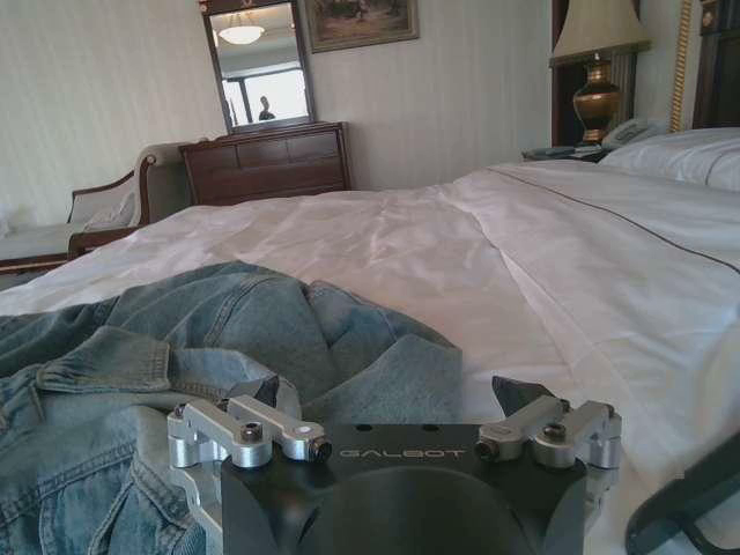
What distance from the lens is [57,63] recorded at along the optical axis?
340.8 centimetres

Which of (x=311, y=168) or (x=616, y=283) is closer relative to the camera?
(x=616, y=283)

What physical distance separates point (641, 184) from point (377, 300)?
0.552m

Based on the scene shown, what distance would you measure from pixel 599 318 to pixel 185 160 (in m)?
3.226

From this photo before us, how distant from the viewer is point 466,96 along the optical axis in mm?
3387

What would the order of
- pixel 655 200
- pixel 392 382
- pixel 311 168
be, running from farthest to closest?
1. pixel 311 168
2. pixel 655 200
3. pixel 392 382

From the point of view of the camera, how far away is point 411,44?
328.8 cm

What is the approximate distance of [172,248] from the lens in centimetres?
117.6

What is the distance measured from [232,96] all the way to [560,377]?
3553mm

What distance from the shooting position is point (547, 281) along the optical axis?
57.2 cm

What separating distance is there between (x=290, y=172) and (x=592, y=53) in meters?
1.938

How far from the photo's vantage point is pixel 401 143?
11.551ft

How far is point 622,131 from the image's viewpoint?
1943mm

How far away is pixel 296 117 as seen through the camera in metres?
3.465

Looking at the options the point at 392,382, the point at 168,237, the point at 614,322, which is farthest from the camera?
the point at 168,237

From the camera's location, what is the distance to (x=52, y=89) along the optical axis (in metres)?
3.474

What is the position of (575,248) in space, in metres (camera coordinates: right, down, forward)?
(0.290, -0.044, 0.623)

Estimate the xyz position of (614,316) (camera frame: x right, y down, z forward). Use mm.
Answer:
(248, 37, 448)

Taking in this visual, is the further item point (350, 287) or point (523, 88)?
point (523, 88)

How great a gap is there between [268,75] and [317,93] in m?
0.379

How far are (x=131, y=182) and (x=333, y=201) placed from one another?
2756mm

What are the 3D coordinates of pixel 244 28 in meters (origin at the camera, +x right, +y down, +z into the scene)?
(-0.876, -1.825, 3.259)

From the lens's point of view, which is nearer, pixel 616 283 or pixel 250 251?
pixel 616 283
